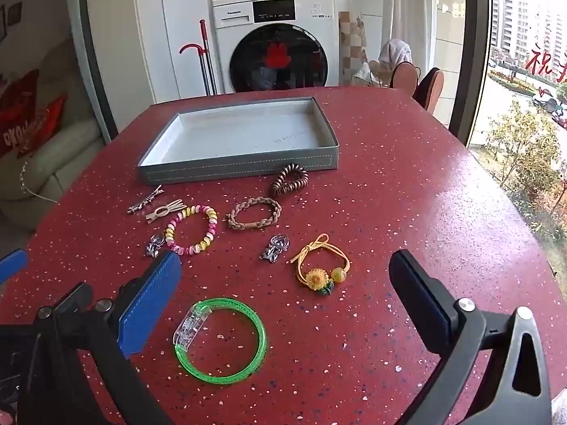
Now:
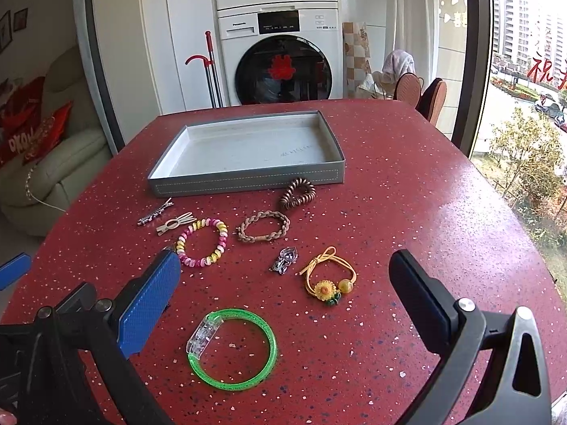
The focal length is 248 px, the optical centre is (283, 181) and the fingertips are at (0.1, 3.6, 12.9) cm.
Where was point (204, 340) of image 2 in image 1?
[191, 331]
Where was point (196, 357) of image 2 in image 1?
[183, 349]
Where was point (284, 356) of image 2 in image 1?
[273, 348]
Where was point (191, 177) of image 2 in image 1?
[181, 163]
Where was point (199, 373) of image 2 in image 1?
[186, 366]
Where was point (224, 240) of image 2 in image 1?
[214, 227]
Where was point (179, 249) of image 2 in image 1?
[167, 237]
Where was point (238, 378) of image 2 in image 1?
[226, 371]
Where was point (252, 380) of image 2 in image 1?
[241, 374]
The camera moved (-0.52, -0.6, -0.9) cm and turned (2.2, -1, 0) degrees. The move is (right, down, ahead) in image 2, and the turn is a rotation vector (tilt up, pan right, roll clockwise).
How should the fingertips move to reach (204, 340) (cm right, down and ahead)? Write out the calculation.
In image 1: (191, 331)
Lens distortion: too large to triangulate
Depth ≈ 16.9 cm
Right of the camera ≈ -6.6 cm
Down from the camera ≈ 13.3 cm
From the fingertips = (right, down, depth) - fingertips = (-6.6, 13.3, 16.9) - (0.1, 3.6, 12.9) = (-6.7, 9.7, 4.0) cm
If I closed now, would that point be between the fingertips? no
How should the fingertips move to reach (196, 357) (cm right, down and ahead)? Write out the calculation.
In image 1: (183, 349)
Lens distortion: too large to triangulate
Depth ≈ 15.7 cm
Right of the camera ≈ -7.2 cm
Down from the camera ≈ 14.5 cm
From the fingertips = (right, down, depth) - fingertips = (-7.2, 14.5, 15.7) - (0.1, 3.6, 12.9) = (-7.3, 10.9, 2.8) cm
If I closed now, would that point be between the fingertips? no
